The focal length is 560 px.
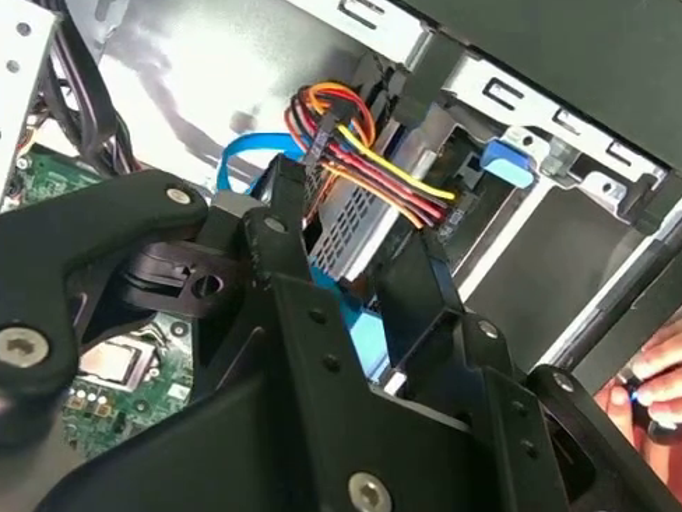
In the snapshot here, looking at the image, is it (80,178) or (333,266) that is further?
(80,178)

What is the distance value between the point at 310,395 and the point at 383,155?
0.165 meters

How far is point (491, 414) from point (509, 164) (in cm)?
10.3

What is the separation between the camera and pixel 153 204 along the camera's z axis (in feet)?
0.336

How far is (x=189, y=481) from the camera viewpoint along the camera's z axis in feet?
0.209

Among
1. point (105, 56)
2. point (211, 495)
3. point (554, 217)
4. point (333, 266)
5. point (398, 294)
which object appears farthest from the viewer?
point (105, 56)

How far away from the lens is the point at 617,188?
0.625 feet

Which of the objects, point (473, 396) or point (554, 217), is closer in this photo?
point (473, 396)

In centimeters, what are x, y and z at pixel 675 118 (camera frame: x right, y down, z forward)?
(9.8, -4.0, 16.4)

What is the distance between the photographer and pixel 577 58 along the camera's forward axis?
0.495 ft

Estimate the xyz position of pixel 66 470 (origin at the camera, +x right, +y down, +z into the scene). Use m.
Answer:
(-0.033, 0.026, 0.065)

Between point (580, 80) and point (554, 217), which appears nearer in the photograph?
point (580, 80)

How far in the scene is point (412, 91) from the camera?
6.01 inches

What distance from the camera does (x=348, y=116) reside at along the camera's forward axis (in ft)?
0.592

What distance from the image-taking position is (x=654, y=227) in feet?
0.612

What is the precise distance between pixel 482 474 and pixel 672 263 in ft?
0.471

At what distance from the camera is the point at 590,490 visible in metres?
0.103

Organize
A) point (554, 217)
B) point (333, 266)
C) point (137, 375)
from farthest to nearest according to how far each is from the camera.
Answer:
1. point (137, 375)
2. point (554, 217)
3. point (333, 266)

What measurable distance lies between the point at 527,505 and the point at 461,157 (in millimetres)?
130

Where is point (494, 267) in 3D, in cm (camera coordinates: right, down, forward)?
(8.1, 0.6, 29.7)

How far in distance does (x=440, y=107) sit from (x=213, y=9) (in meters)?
0.156

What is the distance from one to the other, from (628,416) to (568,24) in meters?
0.393

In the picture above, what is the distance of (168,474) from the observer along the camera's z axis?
0.207 ft
